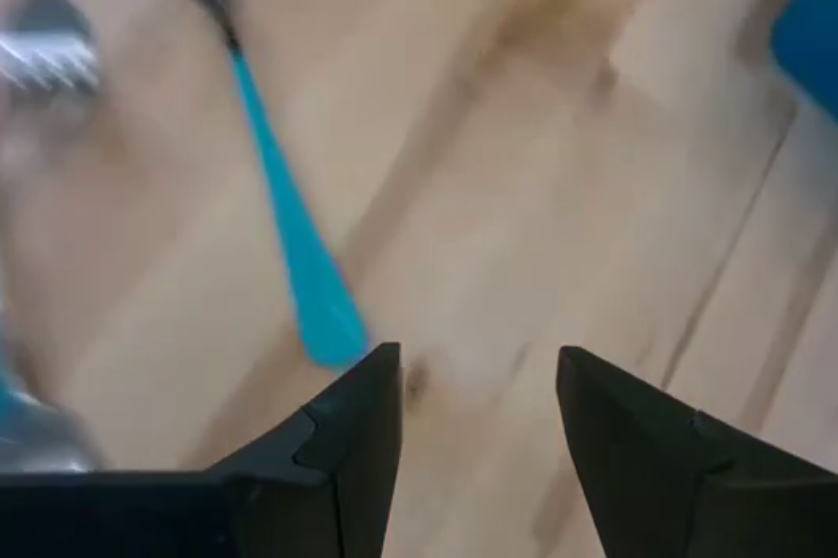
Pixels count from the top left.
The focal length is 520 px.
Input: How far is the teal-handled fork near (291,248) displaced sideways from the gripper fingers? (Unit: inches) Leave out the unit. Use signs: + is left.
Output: +2.3
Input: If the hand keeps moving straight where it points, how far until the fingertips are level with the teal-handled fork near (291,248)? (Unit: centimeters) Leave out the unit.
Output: 7.1
